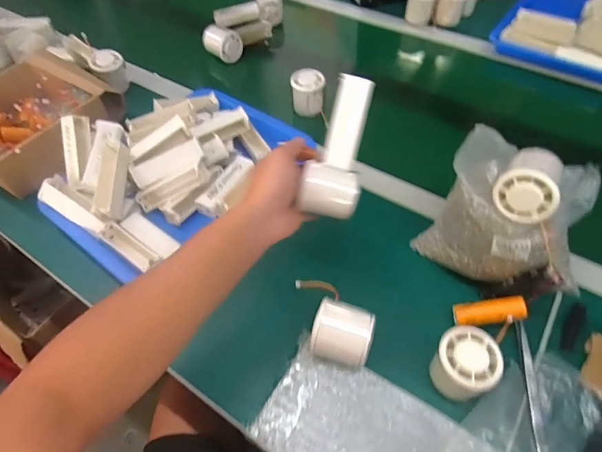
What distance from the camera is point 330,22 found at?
1.019 metres

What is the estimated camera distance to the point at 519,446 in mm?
382

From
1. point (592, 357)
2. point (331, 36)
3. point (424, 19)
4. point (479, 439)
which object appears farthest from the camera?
point (331, 36)

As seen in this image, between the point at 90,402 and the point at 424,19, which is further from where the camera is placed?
the point at 424,19

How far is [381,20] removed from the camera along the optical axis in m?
0.901

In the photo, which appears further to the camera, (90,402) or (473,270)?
(473,270)

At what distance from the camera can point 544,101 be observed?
1080 millimetres

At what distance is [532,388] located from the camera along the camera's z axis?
16.19 inches

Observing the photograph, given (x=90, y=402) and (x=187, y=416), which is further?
(x=187, y=416)

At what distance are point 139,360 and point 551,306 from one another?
453mm

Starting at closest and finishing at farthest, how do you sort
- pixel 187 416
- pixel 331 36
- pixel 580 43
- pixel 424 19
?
1. pixel 187 416
2. pixel 580 43
3. pixel 424 19
4. pixel 331 36

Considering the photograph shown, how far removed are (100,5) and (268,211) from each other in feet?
4.856

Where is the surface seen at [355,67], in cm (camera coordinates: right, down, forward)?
(13.8, -40.5, 100.7)

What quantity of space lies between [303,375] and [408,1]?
2.668 feet

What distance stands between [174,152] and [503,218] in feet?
1.393

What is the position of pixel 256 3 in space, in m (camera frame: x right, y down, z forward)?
(-0.099, -0.493, 0.878)

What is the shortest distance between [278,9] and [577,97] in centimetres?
79.1

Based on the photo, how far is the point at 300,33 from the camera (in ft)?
3.578

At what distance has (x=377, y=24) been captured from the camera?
91.2 centimetres

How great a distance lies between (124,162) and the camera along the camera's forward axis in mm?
548

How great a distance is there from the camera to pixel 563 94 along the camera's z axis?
1033mm

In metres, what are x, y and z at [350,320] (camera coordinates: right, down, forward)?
(0.051, 0.097, 0.406)

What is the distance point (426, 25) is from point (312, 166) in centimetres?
65.0
